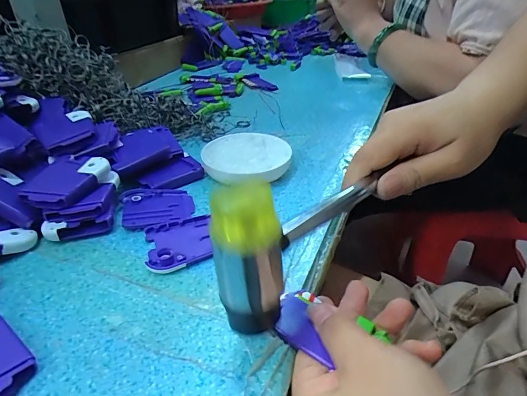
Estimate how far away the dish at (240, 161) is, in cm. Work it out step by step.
Endpoints: (200, 156), (292, 154)
Real span ≈ 9.7 cm
Span in the image = √((292 − 200)² + (156 − 154)²) = 92 px
Focal length ≈ 360 px
Distance = focal length × real span / span in the image = 360 × 9.7 / 92 = 38.0 cm
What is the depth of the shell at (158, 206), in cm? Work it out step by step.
Endpoints: (122, 209), (194, 208)
Real span ≈ 6.4 cm
Span in the image = √((194 − 122)² + (209 − 208)²) = 72 px
Distance = focal length × real span / span in the image = 360 × 6.4 / 72 = 32.0 cm
